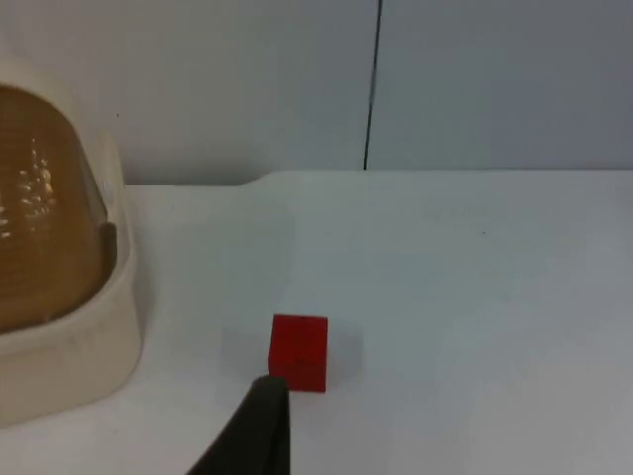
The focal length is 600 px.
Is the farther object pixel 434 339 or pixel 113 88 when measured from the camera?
pixel 113 88

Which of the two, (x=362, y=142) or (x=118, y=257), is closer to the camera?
(x=118, y=257)

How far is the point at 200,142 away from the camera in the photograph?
2.387 feet

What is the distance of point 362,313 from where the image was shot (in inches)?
23.98

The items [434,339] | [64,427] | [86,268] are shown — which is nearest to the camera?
[86,268]

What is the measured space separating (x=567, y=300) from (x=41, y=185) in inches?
19.84

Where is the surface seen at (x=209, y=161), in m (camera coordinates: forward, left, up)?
(0.749, 0.132, 0.116)

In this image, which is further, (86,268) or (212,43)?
(212,43)

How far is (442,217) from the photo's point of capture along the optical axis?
708mm

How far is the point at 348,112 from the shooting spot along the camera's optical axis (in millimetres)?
697

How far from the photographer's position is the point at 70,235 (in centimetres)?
44.4

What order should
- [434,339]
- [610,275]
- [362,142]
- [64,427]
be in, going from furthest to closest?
[362,142] → [610,275] → [434,339] → [64,427]

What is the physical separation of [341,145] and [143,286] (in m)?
0.288

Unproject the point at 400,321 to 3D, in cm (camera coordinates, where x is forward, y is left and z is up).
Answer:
(60.3, -8.5, -6.7)

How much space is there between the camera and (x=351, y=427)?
52.4 cm

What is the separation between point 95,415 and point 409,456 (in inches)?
10.73

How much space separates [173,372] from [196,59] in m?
0.327

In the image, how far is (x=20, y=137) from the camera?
42.9cm

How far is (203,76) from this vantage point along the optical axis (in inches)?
25.94

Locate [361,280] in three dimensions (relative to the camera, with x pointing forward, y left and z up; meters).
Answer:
(0.639, -0.049, -0.027)

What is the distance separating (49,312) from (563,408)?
0.435 meters

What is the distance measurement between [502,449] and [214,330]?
0.284 metres

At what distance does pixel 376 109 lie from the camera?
69.5 centimetres
